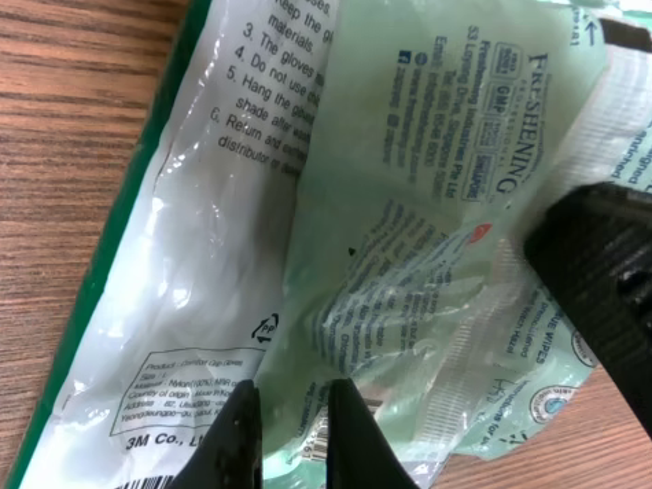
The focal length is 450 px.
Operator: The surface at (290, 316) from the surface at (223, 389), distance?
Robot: 0.026m.
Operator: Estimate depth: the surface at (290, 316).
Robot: 0.110m.
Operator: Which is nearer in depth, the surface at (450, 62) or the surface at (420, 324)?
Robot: The surface at (450, 62).
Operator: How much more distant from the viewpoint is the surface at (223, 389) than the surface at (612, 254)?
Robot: 0.026m.
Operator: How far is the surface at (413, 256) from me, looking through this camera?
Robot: 0.101m.
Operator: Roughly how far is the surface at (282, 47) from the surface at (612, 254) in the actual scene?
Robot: 0.074m.
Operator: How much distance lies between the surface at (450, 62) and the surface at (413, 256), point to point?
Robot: 0.040m.
